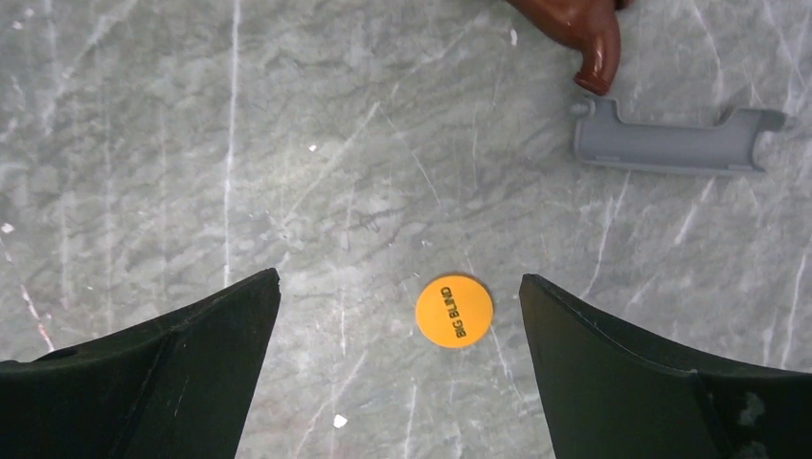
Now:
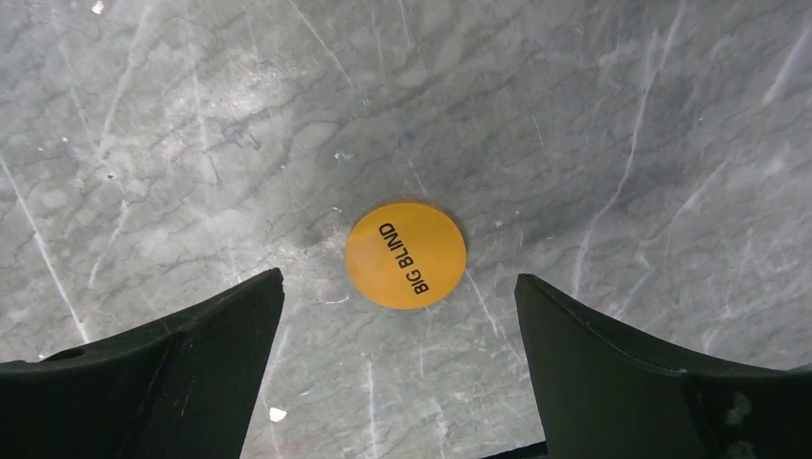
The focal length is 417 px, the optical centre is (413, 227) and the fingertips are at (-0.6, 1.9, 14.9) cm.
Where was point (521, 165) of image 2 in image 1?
[532, 262]
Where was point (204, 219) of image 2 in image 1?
[333, 270]
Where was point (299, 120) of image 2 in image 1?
[405, 219]
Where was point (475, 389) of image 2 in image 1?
[486, 419]
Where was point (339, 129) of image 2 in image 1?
[427, 227]
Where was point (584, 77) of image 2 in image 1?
[571, 216]
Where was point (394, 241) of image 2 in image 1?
[449, 299]
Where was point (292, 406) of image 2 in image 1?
[352, 416]
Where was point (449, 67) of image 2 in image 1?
[496, 201]
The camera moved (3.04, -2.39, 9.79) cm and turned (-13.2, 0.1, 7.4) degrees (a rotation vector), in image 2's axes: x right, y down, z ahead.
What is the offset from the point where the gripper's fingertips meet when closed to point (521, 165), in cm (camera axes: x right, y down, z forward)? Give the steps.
Match in image 1: (532, 262)
Lens distortion: small
Without the rotation = (532, 262) rotated by (13.2, -0.1, -7.4) degrees = (530, 150)
Parallax in y = 150 - 165 = -15 px
Pixels from centre = 150 - 227 = -77 px
Depth = (focal length · move down - pixels from centre · move ahead) / parallax = (417 · (-2.39) - (-77) · 9.79) / (-15) = (-996.63 - (-753.83)) / (-15) = -242.8 / (-15) = 16.2 cm
Right of the camera = (x - centre x) · depth / focal length = (521 - 413) · 16.2 / 417 = 4.2 cm
Down from the camera = (y - centre y) · depth / focal length = (165 - 227) · 16.2 / 417 = -2.4 cm
From the fingertips = (right, down, depth) - fingertips = (4.2, -2.4, 16.2) - (-0.6, 1.9, 14.9) = (4.8, -4.3, 1.3) cm
Is that point where the fingertips would close? no
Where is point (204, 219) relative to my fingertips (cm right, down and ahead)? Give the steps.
Match in image 1: (333, 270)
Lens distortion: small
Without the rotation = (333, 270) rotated by (13.2, -0.1, -7.4) degrees = (332, 184)
Parallax in x = 332 - 204 = 128 px
Pixels from centre = 332 - 413 = -81 px
Depth = (focal length · move right - pixels from centre · move ahead) / parallax = (417 · 3.04 - (-81) · 9.79) / 128 = (1267.68 - (-792.99)) / 128 = 2060.67 / 128 = 16.1 cm
Right of the camera = (x - centre x) · depth / focal length = (204 - 413) · 16.1 / 417 = -8.1 cm
Down from the camera = (y - centre y) · depth / focal length = (219 - 227) · 16.1 / 417 = -0.3 cm
From the fingertips = (right, down, depth) - fingertips = (-8.1, -0.3, 16.1) - (-0.6, 1.9, 14.9) = (-7.5, -2.2, 1.2) cm
Is that point where the fingertips would close? no
